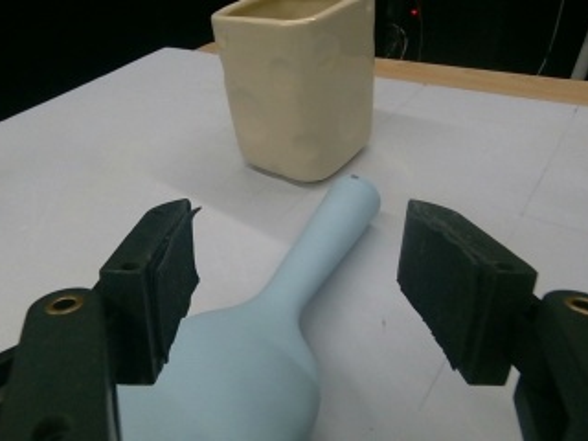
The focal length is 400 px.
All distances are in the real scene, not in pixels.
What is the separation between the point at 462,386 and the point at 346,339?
50 millimetres

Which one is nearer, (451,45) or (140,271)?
(140,271)

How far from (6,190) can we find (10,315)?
15.1cm

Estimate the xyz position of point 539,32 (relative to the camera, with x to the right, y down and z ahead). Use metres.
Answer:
(0.793, -0.612, 1.347)

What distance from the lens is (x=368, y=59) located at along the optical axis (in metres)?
0.256

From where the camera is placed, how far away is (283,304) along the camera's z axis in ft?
0.555

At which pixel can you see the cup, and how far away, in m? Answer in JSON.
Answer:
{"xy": [300, 83], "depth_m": 0.228}

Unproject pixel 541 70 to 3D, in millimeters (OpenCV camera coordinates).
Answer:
(835, -508, 1408)

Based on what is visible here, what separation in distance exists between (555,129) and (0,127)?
523 mm

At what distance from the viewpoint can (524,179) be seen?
0.859 feet

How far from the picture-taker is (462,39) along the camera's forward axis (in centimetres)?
153.0

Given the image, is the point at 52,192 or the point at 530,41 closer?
the point at 52,192

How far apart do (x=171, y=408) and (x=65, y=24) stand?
76.7 centimetres

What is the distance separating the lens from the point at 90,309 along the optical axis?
0.065 m

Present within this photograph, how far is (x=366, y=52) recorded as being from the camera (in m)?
0.252

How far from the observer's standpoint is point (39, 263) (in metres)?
0.243

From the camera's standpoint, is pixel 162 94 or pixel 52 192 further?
pixel 162 94

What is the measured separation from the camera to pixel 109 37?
2.421 feet
